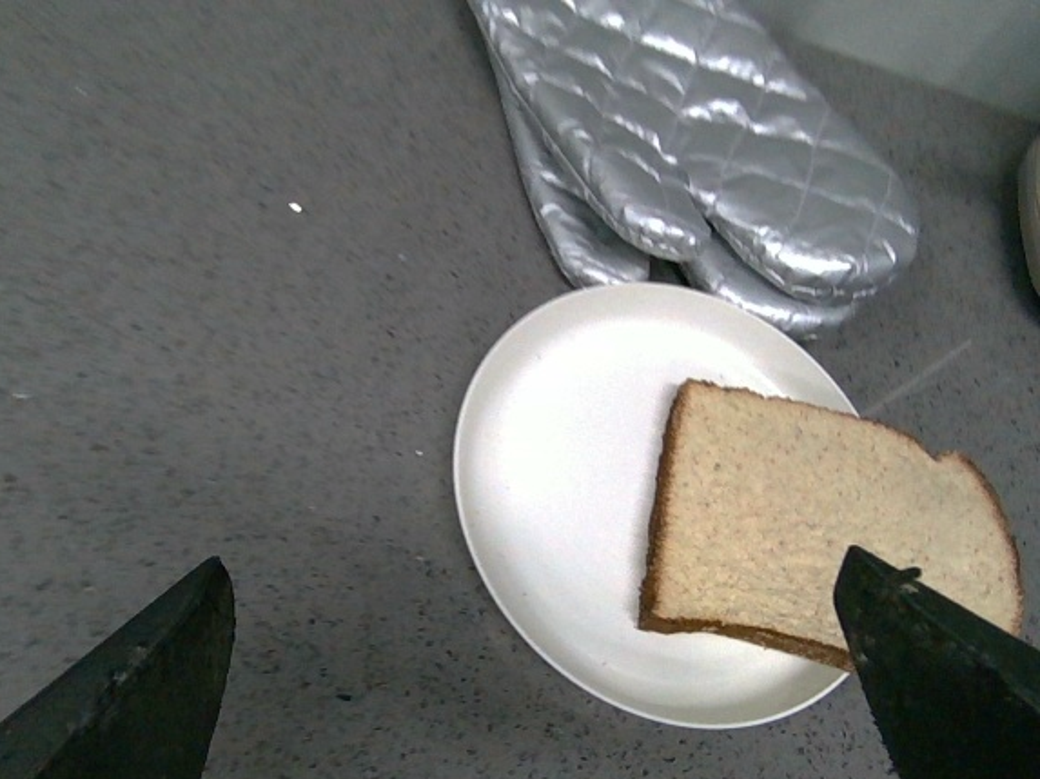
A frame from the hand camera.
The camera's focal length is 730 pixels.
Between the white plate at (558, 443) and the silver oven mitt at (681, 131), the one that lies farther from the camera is the silver oven mitt.
